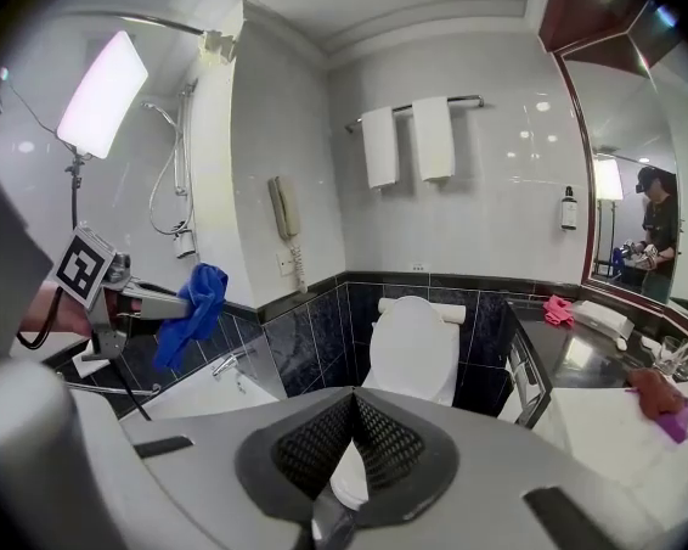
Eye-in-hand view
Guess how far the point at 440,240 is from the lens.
about 0.741m
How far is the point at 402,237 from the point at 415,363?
about 0.562m
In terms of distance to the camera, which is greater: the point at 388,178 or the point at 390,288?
the point at 390,288
